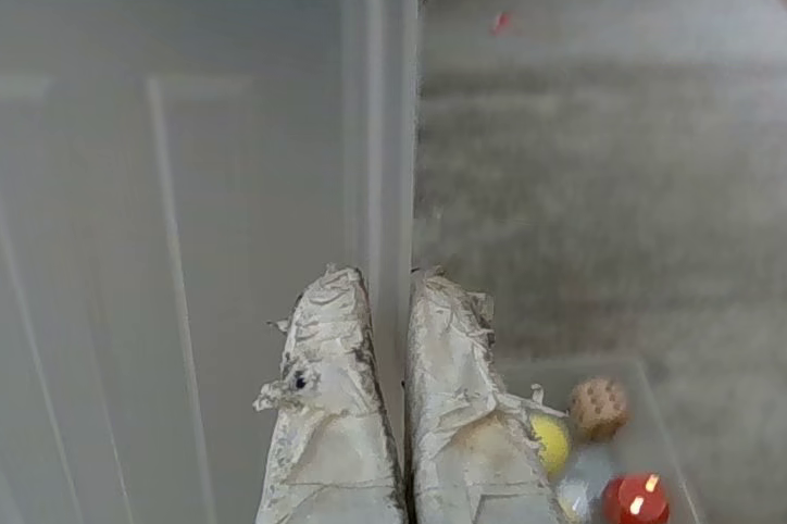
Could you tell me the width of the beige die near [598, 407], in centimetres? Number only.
6.0
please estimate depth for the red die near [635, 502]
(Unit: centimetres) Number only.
68.6
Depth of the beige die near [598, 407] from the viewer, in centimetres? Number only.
74.2
